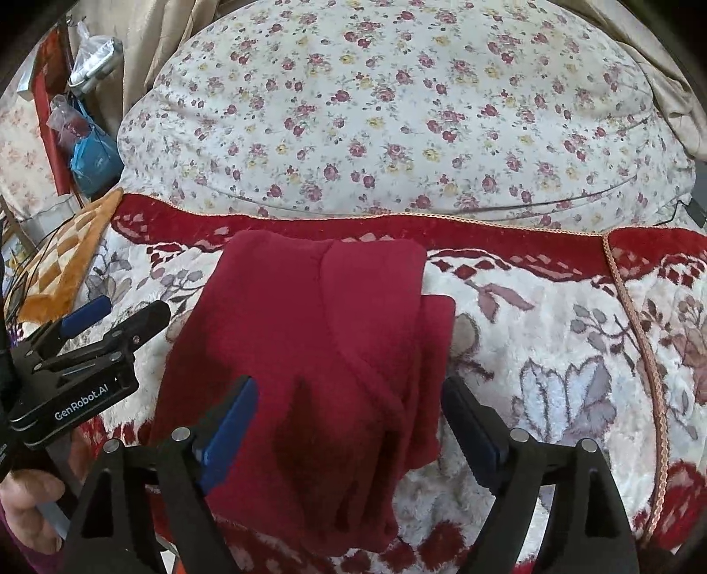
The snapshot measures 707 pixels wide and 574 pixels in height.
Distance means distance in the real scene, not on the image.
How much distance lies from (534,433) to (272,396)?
194mm

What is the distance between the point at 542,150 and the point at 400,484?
1.669 ft

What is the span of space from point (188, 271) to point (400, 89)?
0.454 m

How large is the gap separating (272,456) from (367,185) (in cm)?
40.6

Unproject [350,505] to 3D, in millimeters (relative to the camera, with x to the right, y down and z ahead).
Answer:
(1, 107, 115)

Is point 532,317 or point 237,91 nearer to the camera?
point 532,317

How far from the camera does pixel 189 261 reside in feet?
1.218

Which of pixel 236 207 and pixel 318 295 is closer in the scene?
pixel 318 295

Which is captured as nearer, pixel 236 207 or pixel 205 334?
pixel 205 334

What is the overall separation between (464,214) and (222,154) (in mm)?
480

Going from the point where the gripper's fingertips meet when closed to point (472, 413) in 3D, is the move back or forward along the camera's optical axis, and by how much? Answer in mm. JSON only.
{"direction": "back", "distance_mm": 49}

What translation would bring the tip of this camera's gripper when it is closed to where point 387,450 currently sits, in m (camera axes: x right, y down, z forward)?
(0.020, 0.045, 0.006)

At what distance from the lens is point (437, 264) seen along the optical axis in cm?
32.0

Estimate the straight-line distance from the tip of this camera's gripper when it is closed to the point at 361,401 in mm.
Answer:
20

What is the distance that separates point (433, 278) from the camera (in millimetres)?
301

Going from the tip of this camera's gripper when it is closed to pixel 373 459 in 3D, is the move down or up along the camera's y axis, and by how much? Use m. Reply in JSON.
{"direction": "down", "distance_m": 0.048}

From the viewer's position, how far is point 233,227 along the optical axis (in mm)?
456

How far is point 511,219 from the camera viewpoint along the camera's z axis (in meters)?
0.374

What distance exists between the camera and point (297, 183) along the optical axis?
0.440 m

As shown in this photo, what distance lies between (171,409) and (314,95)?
19.68 inches

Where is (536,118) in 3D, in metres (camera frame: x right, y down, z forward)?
(0.335, -0.332, 0.310)

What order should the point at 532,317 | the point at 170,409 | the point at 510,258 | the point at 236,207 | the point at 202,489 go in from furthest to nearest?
the point at 236,207 > the point at 510,258 > the point at 532,317 > the point at 170,409 > the point at 202,489

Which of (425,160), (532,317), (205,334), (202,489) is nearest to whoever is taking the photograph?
(202,489)

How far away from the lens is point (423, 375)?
0.171m

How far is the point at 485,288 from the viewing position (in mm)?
274

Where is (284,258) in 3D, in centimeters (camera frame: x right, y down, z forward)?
(-5.3, -3.8, 21.8)

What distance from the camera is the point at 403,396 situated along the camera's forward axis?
0.147 meters
